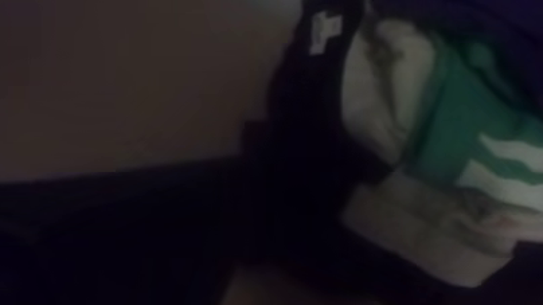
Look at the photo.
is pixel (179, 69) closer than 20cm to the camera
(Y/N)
N
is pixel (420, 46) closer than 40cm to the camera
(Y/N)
Y
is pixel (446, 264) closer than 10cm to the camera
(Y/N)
N
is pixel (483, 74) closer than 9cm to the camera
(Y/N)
N
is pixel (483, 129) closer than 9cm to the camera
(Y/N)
N
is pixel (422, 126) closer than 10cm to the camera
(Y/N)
N
